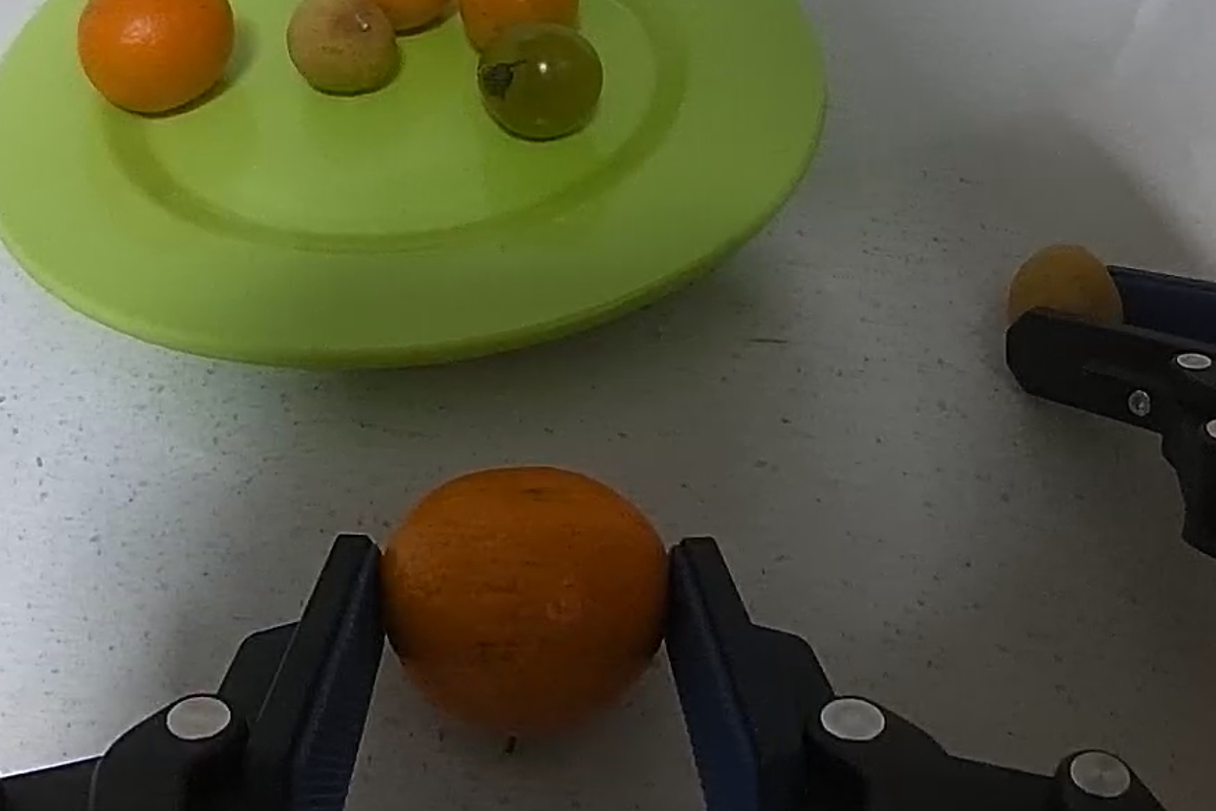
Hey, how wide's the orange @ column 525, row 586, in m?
About 0.036 m.
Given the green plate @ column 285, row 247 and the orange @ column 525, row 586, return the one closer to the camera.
The orange.
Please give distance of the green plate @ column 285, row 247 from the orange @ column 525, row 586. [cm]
About 9.4 cm.
